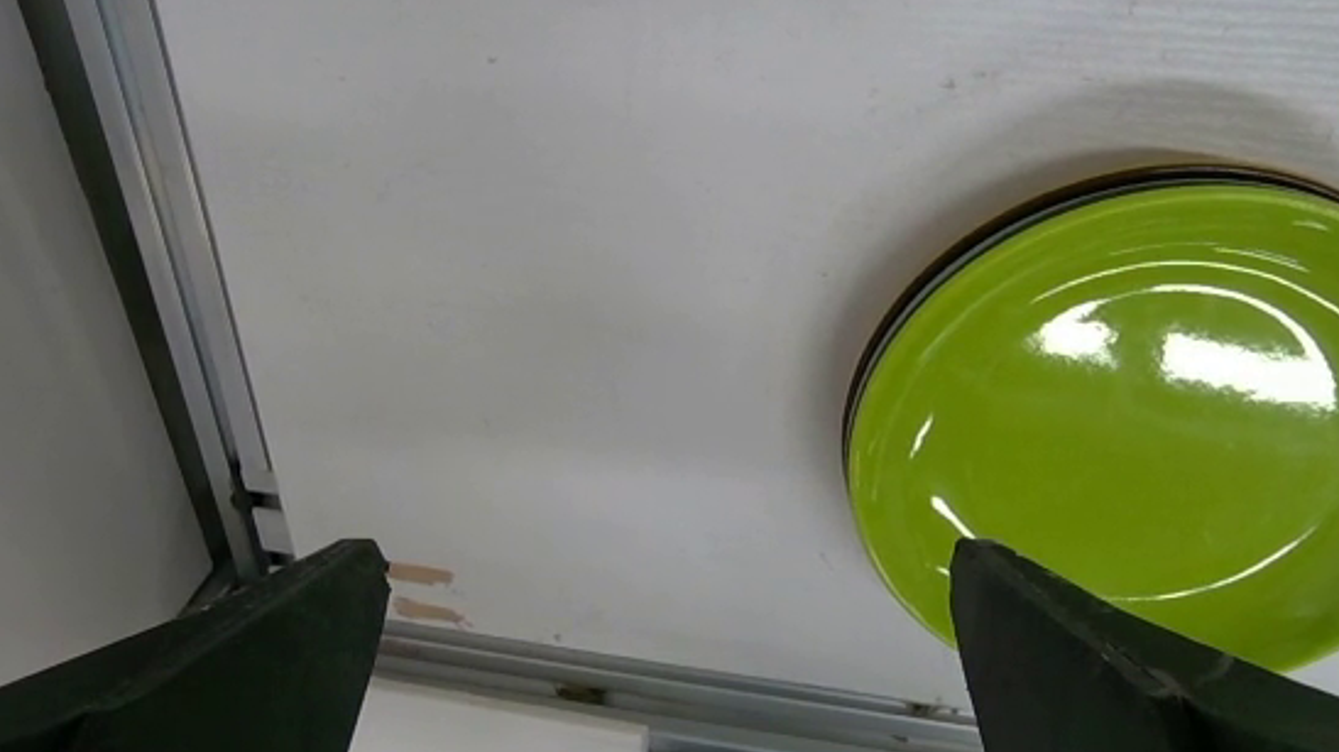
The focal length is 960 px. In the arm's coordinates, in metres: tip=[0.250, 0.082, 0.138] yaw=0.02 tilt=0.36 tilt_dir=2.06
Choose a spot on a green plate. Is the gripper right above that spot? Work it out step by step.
Green plate: at (1188, 393)
Spot straight below the gripper: (753, 264)
Offset right in the image ≈ 0.115 m
Offset up in the image ≈ -0.025 m
Image right, in the arm's axes = (cos(yaw), sin(yaw)) = (cos(0.02), sin(0.02)) = (1.000, 0.020)
Image up, in the arm's axes = (-sin(yaw), cos(yaw)) = (-0.020, 1.000)
Move = offset right * image right + offset up * image up = 0.115 * (1.000, 0.020) + (-0.025) * (-0.020, 1.000) = (0.116, -0.023) m
New position = tip + move = (0.250, 0.082) + (0.116, -0.023) = (0.366, 0.059) m
Distance to move = sqrt(0.116^2 + (-0.023)^2) = 0.118 m
Lined up (within 0.02 m)? 0.118 >= 0.02, so no
